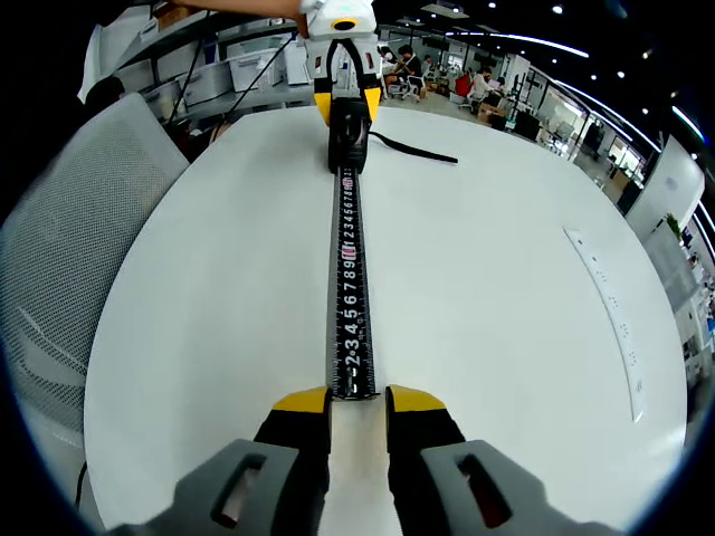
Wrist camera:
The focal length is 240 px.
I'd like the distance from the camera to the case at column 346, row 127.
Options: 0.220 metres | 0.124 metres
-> 0.220 metres
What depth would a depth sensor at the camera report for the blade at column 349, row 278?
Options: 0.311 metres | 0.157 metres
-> 0.157 metres
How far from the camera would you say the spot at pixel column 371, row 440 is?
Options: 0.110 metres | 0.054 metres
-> 0.110 metres
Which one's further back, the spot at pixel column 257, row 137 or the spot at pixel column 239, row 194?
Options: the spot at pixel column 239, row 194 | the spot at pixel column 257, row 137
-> the spot at pixel column 257, row 137
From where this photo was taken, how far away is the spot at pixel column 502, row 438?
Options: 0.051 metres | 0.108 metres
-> 0.108 metres
